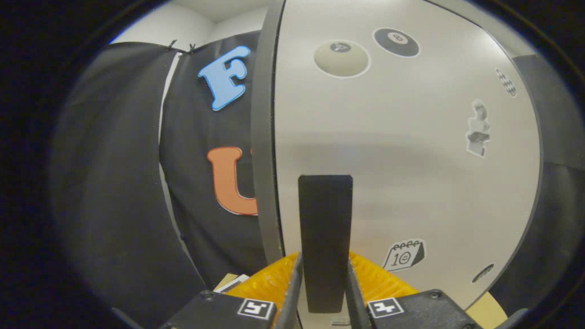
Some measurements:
Input: The shoe cabinet door seen at x=401, y=145 is less than 20 cm from camera, true? Reply YES or NO.
Output: YES
Input: The shoe cabinet door seen at x=401, y=145 to the dark vertical handle seen at x=325, y=242, how far? I need it in cm. A rough figure will do.
Output: Roughly 10 cm.
Input: What's the distance from my viewpoint to the dark vertical handle seen at x=325, y=242? I need it in cm. A rough figure will do.
Output: Somewhere near 10 cm.
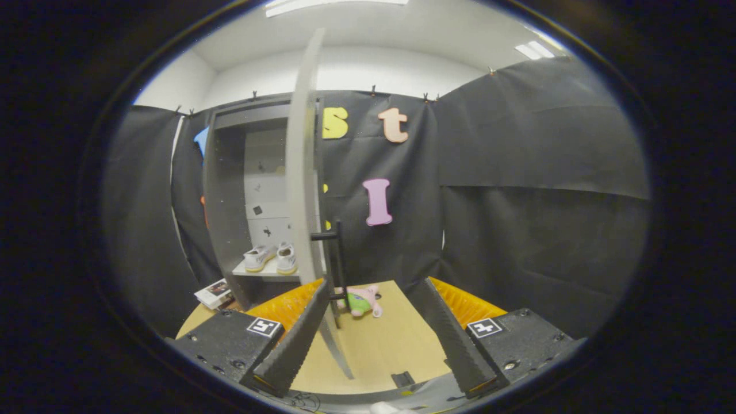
Input: The shoe cabinet seen at x=230, y=201 is less than 30 cm from camera, true? Reply YES or NO.
Output: NO
Input: The pale shelf seen at x=265, y=275 to the shoe cabinet seen at x=230, y=201, how far? I need it in cm. A rough figure will do.
Output: Roughly 34 cm.
Input: What's the distance from my viewpoint to the pale shelf seen at x=265, y=275? I need it in cm. A rough figure will do.
Output: Somewhere near 53 cm.
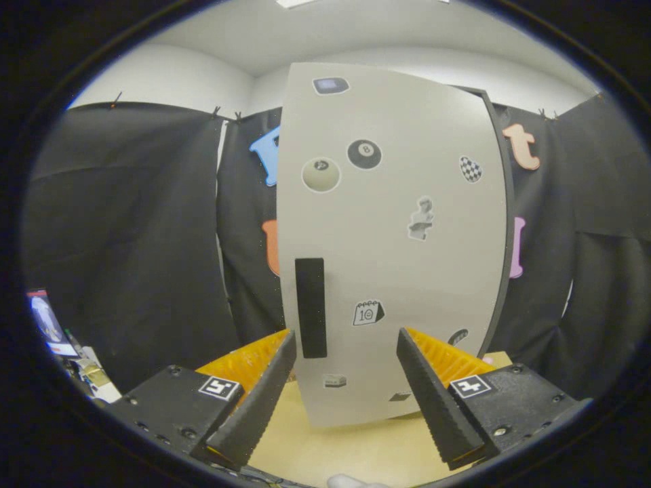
Input: The spot at pixel x=477, y=165 is less than 10 cm from camera, true? Reply YES or NO.
Output: NO
Input: The shoe cabinet door seen at x=394, y=236 to the calendar seen at x=367, y=312, how far? I need it in cm. A rough figure will do.
Output: Roughly 12 cm.
Input: What's the distance from my viewpoint to the dark edge strip seen at x=509, y=223? I need it in cm. A rough figure will do.
Output: Somewhere near 28 cm.
